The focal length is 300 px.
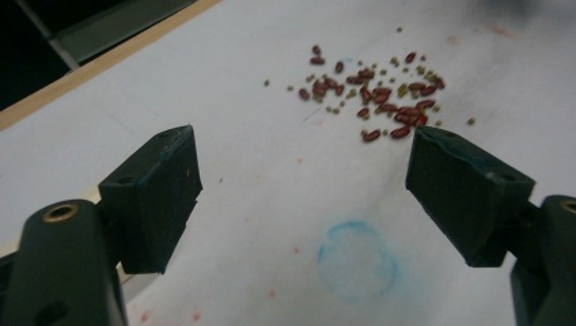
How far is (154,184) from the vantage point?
77 mm

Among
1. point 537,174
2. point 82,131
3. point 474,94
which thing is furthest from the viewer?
point 82,131

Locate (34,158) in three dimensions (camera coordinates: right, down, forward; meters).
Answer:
(-0.253, -0.005, 0.292)

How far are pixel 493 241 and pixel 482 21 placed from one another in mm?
324

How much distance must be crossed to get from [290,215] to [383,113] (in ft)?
0.39

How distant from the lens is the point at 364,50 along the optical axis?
309 mm

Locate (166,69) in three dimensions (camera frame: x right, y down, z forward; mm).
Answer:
(-148, -114, 357)

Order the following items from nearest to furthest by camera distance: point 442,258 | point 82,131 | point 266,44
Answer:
point 442,258 → point 82,131 → point 266,44

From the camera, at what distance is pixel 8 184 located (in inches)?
10.77

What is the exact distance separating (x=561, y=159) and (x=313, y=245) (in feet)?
0.57

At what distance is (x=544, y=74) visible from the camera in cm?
24.4

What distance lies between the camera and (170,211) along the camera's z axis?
0.09 metres

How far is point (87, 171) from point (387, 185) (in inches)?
10.17

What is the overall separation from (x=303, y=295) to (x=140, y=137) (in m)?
0.21

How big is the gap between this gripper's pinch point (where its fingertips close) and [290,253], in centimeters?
9.8

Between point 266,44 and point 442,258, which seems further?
point 266,44

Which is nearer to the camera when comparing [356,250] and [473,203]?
[473,203]

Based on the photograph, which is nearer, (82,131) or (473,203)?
(473,203)

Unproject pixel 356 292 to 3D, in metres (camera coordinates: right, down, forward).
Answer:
(0.038, 0.072, 0.164)

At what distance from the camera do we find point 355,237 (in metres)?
0.18

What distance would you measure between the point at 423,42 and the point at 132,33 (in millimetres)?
1719

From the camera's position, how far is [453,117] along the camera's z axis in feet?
0.76

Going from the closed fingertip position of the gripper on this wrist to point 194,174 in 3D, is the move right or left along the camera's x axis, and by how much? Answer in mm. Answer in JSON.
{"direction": "left", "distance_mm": 38}

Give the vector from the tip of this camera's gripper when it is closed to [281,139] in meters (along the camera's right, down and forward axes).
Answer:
(-0.010, -0.016, 0.141)

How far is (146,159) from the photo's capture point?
0.271 ft

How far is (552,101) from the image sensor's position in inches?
8.83

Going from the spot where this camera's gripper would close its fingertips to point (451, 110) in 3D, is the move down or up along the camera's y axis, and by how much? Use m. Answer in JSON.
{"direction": "up", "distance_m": 0.038}
